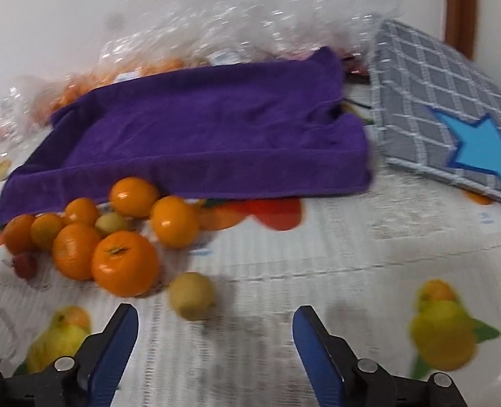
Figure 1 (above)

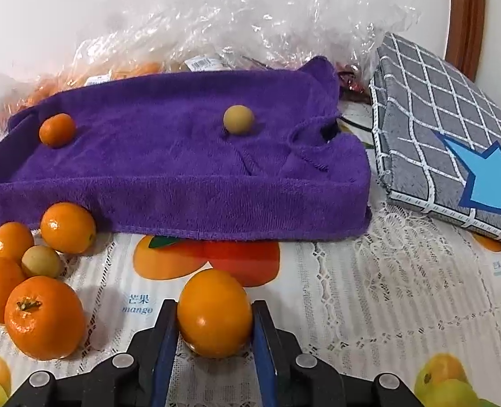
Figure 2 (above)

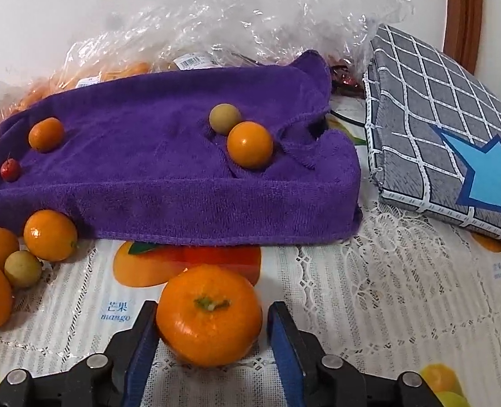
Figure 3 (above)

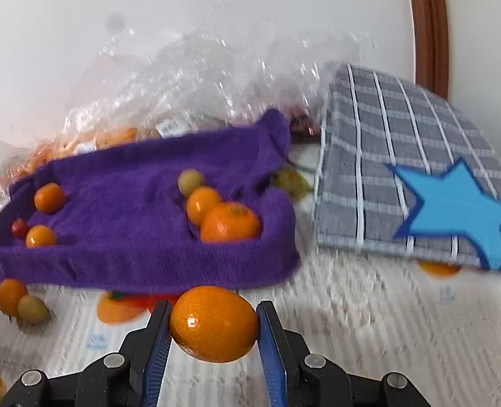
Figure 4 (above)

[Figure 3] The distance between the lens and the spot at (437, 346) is 106 millimeters.
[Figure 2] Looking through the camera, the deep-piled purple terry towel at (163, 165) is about 206 millimeters away.
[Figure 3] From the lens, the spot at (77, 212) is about 142 millimeters away.
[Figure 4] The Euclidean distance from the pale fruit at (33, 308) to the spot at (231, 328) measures 169 millimeters.
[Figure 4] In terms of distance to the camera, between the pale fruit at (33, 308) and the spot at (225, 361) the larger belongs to the pale fruit at (33, 308).
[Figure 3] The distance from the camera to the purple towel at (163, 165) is 201 millimeters.
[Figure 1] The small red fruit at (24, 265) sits 165 millimeters from the camera.
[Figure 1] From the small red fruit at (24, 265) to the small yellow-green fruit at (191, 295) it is 150 millimeters.
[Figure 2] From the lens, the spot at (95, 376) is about 58 millimeters away.
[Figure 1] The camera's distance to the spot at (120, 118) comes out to 330 millimeters.
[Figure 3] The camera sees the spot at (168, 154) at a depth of 210 millimeters.
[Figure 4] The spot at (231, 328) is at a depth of 97 millimeters.
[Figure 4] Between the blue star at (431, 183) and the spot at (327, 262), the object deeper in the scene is the blue star at (431, 183).
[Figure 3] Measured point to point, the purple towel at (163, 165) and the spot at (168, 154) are 13 millimeters apart.
